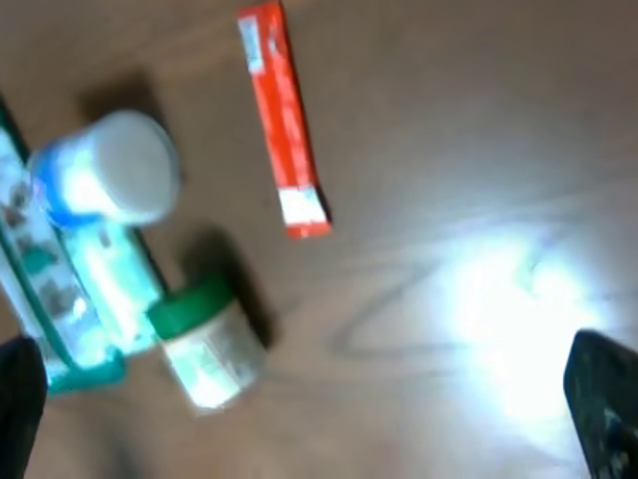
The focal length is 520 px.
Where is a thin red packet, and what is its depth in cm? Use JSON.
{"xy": [260, 18], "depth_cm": 33.2}
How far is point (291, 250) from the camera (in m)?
0.379
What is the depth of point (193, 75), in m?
0.374
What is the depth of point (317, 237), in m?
0.366
